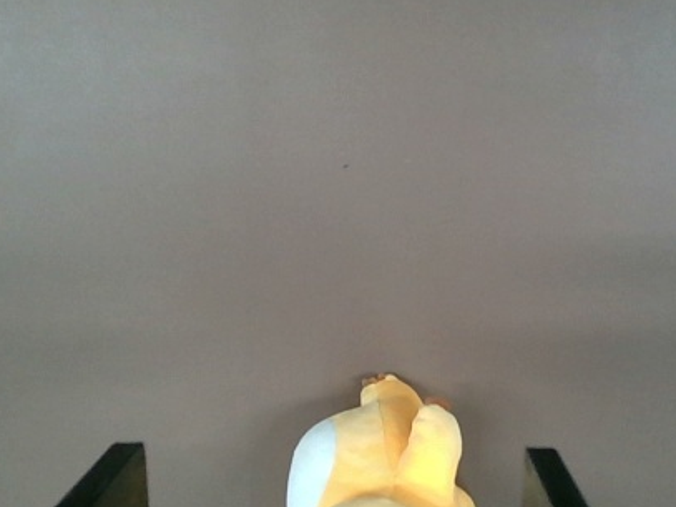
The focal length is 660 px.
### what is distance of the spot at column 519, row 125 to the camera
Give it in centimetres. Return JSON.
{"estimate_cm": 51.8}

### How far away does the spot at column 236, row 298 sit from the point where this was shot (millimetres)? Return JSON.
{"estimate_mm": 563}

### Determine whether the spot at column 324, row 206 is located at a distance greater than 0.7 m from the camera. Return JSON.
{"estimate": false}

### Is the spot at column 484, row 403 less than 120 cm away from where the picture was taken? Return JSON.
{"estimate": true}

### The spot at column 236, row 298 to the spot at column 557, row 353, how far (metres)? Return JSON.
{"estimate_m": 0.273}

